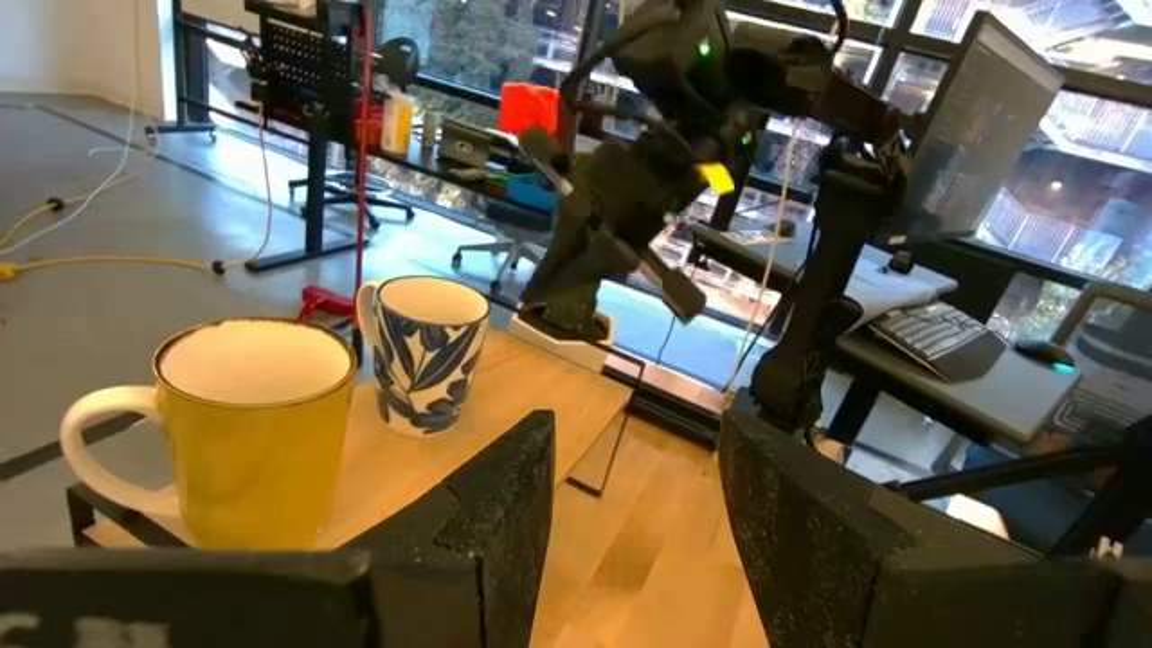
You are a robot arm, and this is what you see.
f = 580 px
Is the patterned mug at (422, 314) narrow enough for the robot's fingers, which open to 12 cm? (Y/N) Answer: Y.
When the patterned mug at (422, 314) is the comparison point, does the handle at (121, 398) sit closer to the camera or farther from it? Answer: Closer.
With respect to the camera, is the patterned mug at (422, 314) moved farther or closer when it's brought to the yellow mug at (249, 396)? Answer: Closer.
The patterned mug at (422, 314) is the destination. Which way should the yellow mug at (249, 396) be pushed: left or right? Answer: Right.
Seen from the wrist camera, is moving the handle toward the patterned mug at (422, 314) a move to the right or to the left? Answer: Right.
